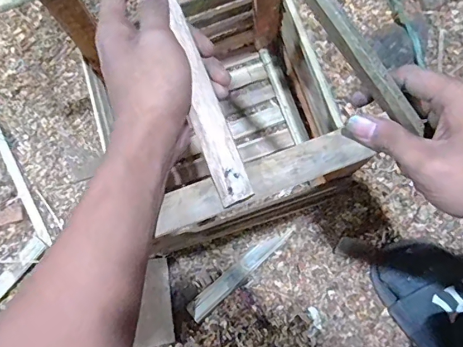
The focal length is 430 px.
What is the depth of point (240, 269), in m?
0.542
